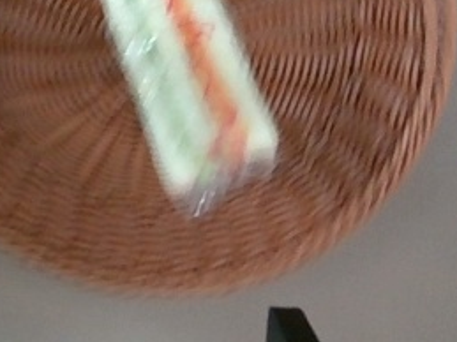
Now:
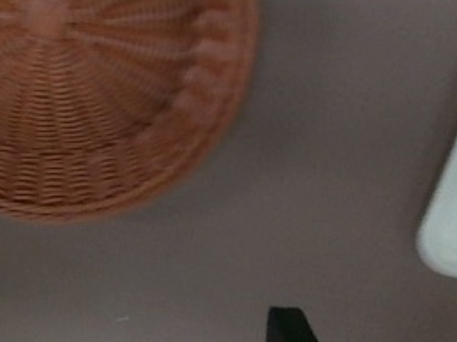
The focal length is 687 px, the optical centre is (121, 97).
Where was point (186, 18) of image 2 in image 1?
[334, 78]
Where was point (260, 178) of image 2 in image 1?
[352, 266]
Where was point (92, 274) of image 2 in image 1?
[123, 329]
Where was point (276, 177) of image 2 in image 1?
[371, 268]
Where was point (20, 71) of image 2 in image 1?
[104, 97]
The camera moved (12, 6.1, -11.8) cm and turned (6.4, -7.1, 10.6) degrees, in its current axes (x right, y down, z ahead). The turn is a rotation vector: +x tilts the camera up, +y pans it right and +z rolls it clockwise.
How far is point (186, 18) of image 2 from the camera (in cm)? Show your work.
In image 1: (334, 78)
Lens distortion: small
With the camera's turn undone = (334, 78) rotated by (-6.4, 7.1, -10.6) degrees = (431, 107)
Parallax in x = 431 - 186 = 245 px
Pixels from centre = 431 - 121 = 310 px
Depth = (focal length * move right - pixels from centre * move ahead) / parallax = (687 * 12 - 310 * (-11.8)) / 245 = (8244 - (-3658)) / 245 = 11902 / 245 = 48.6 cm
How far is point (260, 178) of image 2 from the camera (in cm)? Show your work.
In image 1: (352, 266)
Lens distortion: small
With the camera's turn undone = (352, 266) rotated by (-6.4, 7.1, -10.6) degrees = (498, 303)
Parallax in x = 498 - 260 = 238 px
Pixels from centre = 498 - 121 = 377 px
Depth = (focal length * move right - pixels from centre * move ahead) / parallax = (687 * 12 - 377 * (-11.8)) / 238 = (8244 - (-4448.6)) / 238 = 12692.6 / 238 = 53.3 cm
